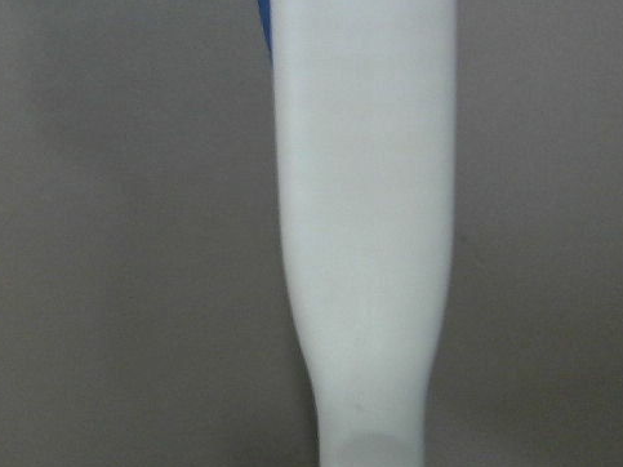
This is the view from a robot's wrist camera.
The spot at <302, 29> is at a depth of 10.8 cm.
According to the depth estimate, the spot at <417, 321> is 11.5 cm from the camera.
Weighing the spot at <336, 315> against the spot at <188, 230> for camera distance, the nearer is the spot at <336, 315>.
